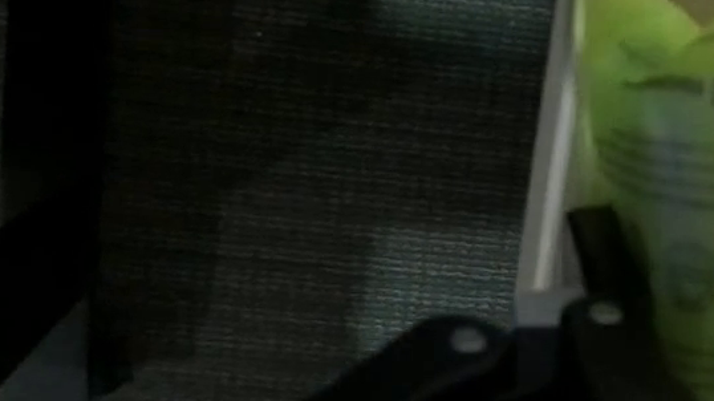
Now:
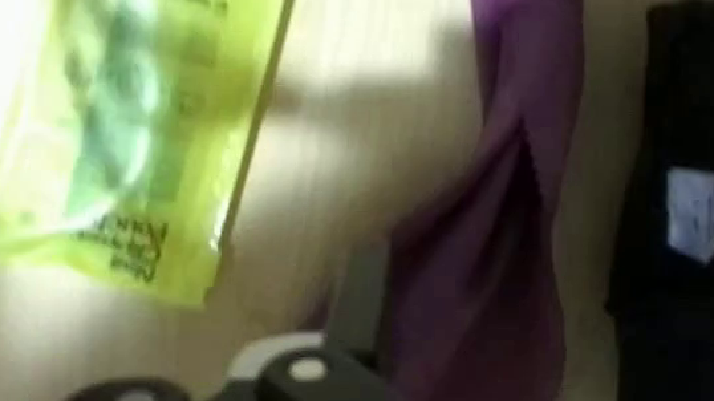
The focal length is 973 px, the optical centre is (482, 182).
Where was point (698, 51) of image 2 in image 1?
out of view
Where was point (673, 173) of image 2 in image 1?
out of view
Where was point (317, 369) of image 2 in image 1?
on the gripper
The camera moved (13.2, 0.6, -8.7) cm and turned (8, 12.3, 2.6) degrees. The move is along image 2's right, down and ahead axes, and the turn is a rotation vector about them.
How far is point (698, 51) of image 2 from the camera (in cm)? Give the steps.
Same point in image 1: out of view, so can't triangulate
Depth by eye ≈ 28.8 cm
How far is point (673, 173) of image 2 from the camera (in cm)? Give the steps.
Same point in image 1: out of view, so can't triangulate
Depth by eye ≈ 28.5 cm
